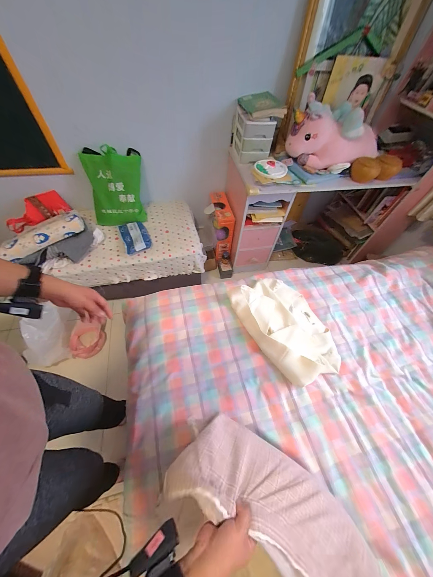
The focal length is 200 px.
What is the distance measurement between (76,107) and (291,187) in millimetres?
1117

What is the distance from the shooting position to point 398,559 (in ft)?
1.679

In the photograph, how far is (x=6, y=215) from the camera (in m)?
1.224

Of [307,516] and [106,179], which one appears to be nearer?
[307,516]

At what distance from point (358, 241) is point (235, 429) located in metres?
1.558

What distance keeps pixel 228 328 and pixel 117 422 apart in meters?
0.687

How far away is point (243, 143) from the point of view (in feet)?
3.346

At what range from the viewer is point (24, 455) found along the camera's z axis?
0.286 metres

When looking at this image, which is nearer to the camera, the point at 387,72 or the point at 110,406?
the point at 110,406

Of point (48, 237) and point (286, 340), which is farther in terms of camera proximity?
point (48, 237)

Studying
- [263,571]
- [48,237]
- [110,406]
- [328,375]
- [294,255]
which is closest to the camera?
[263,571]

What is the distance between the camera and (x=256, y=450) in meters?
0.493

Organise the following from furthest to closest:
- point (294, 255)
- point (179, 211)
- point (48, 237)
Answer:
point (294, 255)
point (179, 211)
point (48, 237)

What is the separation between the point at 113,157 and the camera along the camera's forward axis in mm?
1078

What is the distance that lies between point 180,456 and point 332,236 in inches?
66.15

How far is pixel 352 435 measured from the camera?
26.00 inches

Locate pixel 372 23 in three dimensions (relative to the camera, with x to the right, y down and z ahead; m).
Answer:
(0.676, -1.151, 0.879)

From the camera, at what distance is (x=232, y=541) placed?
307 mm

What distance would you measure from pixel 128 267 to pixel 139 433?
31.05 inches

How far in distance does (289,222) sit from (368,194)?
555mm

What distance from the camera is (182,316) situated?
0.813 m

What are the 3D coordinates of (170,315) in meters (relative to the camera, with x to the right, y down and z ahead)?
(-0.186, 0.108, 0.816)

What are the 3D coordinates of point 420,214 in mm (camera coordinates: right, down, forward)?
(1219, -442, 1206)
